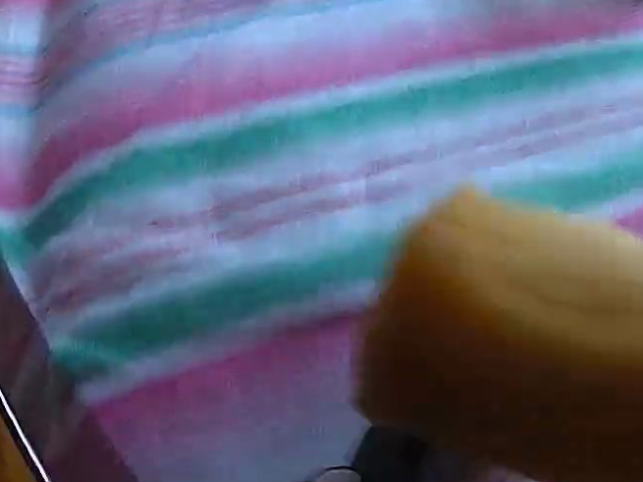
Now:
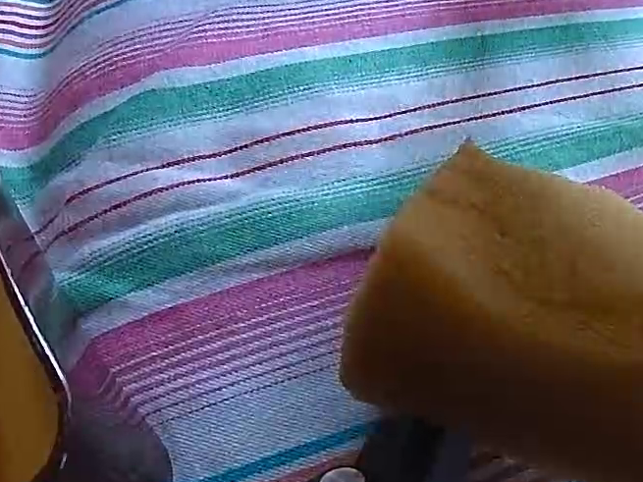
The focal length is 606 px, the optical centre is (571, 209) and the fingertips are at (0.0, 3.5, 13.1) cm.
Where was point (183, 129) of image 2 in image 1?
[171, 187]
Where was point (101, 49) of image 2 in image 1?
[88, 104]
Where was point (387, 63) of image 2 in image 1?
[375, 110]
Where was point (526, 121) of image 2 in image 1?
[525, 167]
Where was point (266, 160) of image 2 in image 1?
[254, 220]
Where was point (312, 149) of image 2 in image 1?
[300, 207]
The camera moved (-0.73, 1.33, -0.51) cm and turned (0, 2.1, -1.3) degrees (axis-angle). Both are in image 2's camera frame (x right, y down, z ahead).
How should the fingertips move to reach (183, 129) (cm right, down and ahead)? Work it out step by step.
Match in image 1: (171, 187)
Lens distortion: too large to triangulate
Depth: about 13.5 cm
Right of the camera: about -10.3 cm
Down from the camera: about -2.1 cm
Offset = (right, down, depth) - fingertips = (-10.3, -2.1, 13.5) - (0.0, 3.5, 13.1) = (-10.3, -5.6, 0.4) cm
Between the fingers? no
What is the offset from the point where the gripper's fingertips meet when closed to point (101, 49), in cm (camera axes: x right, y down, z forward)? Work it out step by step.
Match in image 1: (88, 104)
Lens distortion: too large to triangulate
Depth: about 13.8 cm
Right of the camera: about -14.3 cm
Down from the camera: about -4.9 cm
Offset = (right, down, depth) - fingertips = (-14.3, -4.9, 13.8) - (0.0, 3.5, 13.1) = (-14.3, -8.4, 0.7) cm
Between the fingers? no
